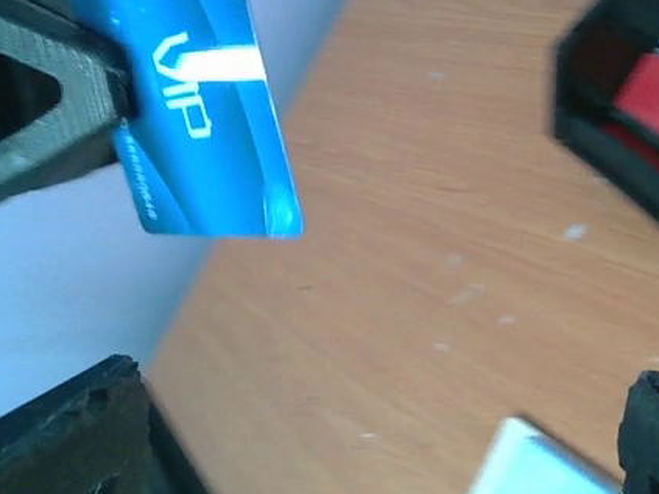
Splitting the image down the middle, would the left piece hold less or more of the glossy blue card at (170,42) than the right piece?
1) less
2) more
2) more
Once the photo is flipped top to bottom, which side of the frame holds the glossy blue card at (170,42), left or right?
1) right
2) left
2) left
